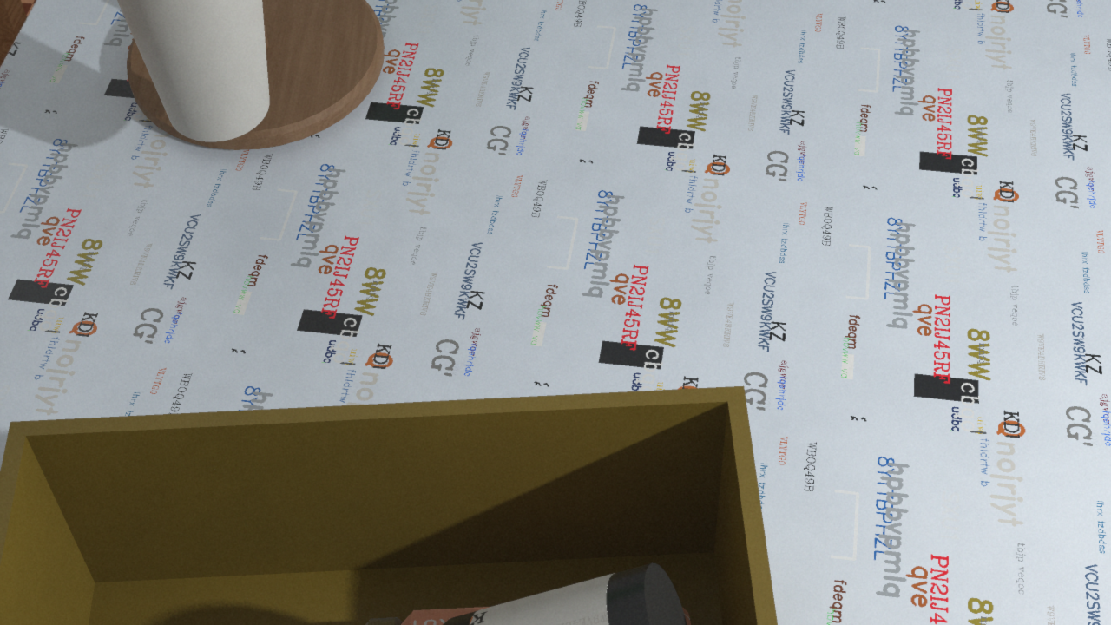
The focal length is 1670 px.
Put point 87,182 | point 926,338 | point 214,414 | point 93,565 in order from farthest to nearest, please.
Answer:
point 87,182, point 926,338, point 93,565, point 214,414

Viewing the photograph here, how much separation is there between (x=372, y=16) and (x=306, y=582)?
1.248 ft

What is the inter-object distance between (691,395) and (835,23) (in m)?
0.399

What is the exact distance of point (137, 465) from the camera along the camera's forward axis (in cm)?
69.5

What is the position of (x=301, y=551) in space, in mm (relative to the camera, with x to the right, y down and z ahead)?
(-115, 108, 753)

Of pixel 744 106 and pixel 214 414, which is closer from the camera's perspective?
pixel 214 414

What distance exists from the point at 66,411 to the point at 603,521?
28.4cm

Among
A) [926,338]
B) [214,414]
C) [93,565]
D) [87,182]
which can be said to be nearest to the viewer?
[214,414]

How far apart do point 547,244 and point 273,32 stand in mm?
228

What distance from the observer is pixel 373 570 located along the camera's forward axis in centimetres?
76.6

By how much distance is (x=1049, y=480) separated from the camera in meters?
0.791

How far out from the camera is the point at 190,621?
752 mm

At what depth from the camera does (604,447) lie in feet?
2.293

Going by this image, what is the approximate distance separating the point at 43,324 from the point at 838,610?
0.431 m

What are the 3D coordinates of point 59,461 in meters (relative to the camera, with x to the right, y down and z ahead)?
(-0.205, 0.062, 0.690)

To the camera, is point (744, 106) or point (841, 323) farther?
point (744, 106)

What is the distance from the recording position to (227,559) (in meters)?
0.755

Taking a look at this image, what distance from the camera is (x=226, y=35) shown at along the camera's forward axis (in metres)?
0.815

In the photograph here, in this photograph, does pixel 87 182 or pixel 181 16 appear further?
pixel 87 182

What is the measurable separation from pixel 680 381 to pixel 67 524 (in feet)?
0.988

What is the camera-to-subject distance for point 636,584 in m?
0.603

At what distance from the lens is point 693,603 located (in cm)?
75.1

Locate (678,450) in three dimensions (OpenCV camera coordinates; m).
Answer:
(0.052, 0.058, 0.703)
